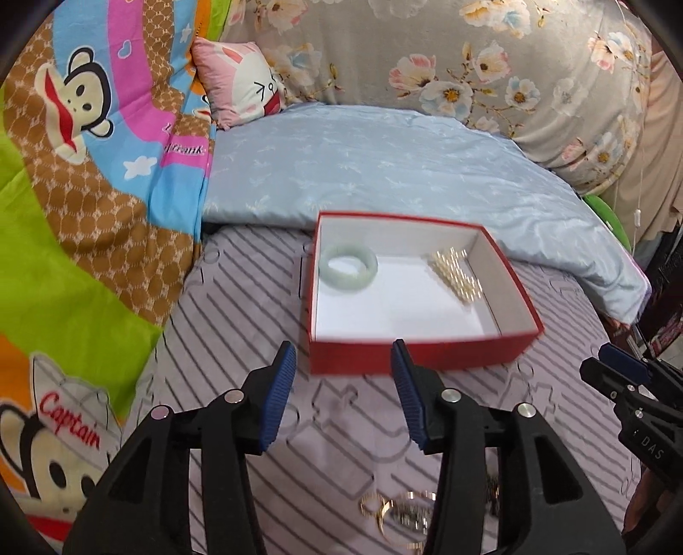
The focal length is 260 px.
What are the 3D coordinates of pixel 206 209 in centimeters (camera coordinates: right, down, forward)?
(-20.7, -10.3, 35.4)

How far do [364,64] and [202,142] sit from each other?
0.72 metres

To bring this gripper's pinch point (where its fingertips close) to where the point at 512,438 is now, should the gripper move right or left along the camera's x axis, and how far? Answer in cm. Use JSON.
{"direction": "right", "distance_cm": 5.2}

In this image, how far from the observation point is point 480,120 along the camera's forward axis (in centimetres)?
86.7

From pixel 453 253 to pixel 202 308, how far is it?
0.33 meters

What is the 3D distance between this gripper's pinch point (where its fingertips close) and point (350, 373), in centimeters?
11.0

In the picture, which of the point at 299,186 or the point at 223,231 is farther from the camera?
the point at 299,186

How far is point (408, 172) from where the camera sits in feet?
1.63

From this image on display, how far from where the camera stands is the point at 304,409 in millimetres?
206

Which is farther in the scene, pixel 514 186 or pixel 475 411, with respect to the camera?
pixel 514 186

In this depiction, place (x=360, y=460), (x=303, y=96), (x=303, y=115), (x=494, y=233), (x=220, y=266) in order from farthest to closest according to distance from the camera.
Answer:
1. (x=303, y=96)
2. (x=303, y=115)
3. (x=494, y=233)
4. (x=220, y=266)
5. (x=360, y=460)

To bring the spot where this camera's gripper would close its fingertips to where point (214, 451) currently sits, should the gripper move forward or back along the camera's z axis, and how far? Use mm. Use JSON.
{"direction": "back", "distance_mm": 79}

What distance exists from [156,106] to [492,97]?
1.15 metres

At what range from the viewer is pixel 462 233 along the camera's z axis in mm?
336

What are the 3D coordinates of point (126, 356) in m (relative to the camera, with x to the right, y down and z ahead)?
(-0.248, 0.092, 0.217)

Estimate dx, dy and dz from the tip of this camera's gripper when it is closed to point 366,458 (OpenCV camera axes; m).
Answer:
(0.021, 0.115, 0.049)

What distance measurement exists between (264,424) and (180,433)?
0.03 meters

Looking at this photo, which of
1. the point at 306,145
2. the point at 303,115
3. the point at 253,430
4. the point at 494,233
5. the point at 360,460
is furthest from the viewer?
the point at 303,115

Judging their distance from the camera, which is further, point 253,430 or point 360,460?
point 360,460

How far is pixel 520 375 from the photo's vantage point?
23.3 centimetres

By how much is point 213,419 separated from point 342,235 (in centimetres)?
29.2

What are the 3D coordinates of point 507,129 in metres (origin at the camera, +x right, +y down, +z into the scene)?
(0.733, -0.654, 0.851)

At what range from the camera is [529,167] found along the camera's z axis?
2.567 ft

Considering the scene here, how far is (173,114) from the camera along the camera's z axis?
0.40 m

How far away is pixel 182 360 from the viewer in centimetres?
21.9

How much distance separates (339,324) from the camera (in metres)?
0.27

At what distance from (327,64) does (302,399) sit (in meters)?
1.07
